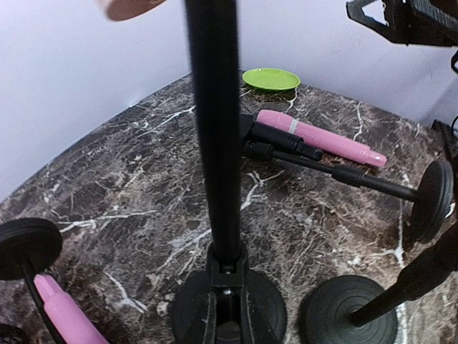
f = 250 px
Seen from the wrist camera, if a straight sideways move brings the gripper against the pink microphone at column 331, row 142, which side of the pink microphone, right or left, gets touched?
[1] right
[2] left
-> [2] left
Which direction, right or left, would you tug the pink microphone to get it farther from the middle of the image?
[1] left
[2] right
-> [2] right
